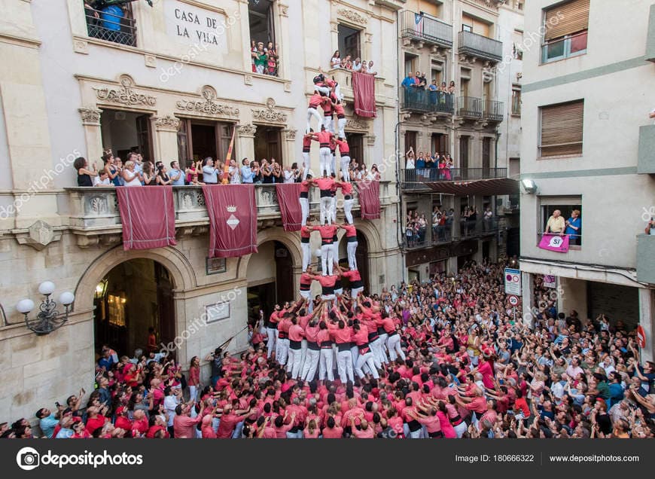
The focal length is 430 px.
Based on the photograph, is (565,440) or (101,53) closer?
(565,440)

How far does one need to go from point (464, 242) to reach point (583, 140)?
11.8 meters

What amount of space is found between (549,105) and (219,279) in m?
13.3

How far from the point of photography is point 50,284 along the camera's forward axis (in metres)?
11.3

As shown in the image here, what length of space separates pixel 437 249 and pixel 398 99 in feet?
27.3

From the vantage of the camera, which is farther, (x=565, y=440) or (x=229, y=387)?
(x=229, y=387)

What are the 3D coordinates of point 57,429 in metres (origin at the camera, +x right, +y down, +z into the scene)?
(-5.93, 4.18, 9.48)

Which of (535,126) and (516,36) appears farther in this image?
(516,36)

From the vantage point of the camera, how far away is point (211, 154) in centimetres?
1748

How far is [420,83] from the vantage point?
74.2 feet

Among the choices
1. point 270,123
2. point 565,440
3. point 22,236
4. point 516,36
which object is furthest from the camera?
point 516,36

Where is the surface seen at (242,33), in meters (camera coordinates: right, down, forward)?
(-3.22, -7.83, 16.42)

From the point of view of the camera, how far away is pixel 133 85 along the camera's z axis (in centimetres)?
1378

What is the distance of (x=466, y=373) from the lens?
11.6m

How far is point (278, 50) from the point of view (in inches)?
694

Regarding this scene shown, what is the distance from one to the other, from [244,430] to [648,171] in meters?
13.1

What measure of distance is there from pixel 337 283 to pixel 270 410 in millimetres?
4816

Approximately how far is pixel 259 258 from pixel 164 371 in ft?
20.2

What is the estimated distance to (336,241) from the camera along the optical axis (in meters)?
13.8

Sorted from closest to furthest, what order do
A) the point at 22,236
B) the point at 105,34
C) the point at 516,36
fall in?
the point at 22,236 → the point at 105,34 → the point at 516,36

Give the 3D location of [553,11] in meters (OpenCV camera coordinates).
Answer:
(7.91, -7.96, 15.09)

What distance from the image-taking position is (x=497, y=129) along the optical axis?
28062 mm

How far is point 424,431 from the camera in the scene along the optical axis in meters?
9.30
